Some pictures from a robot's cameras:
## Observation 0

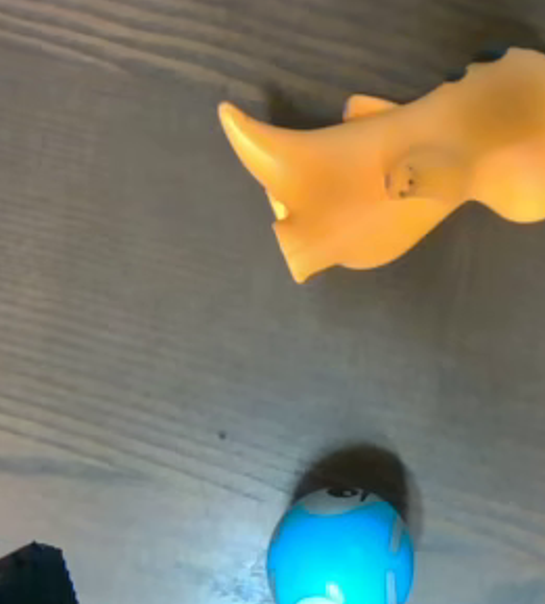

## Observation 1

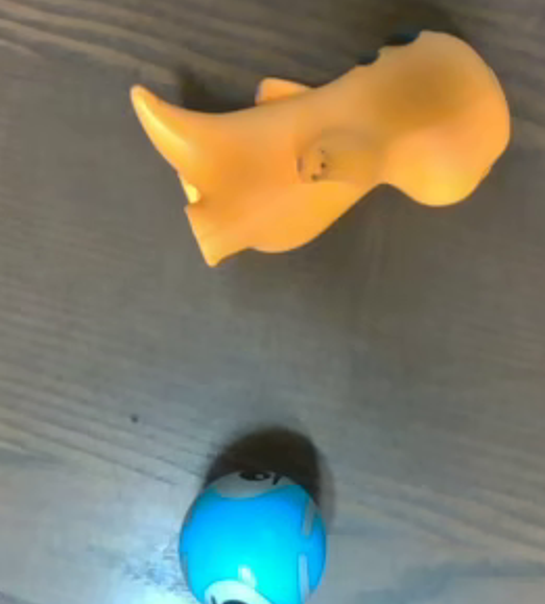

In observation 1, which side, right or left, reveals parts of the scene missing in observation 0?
Right
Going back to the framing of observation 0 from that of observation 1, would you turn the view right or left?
Left
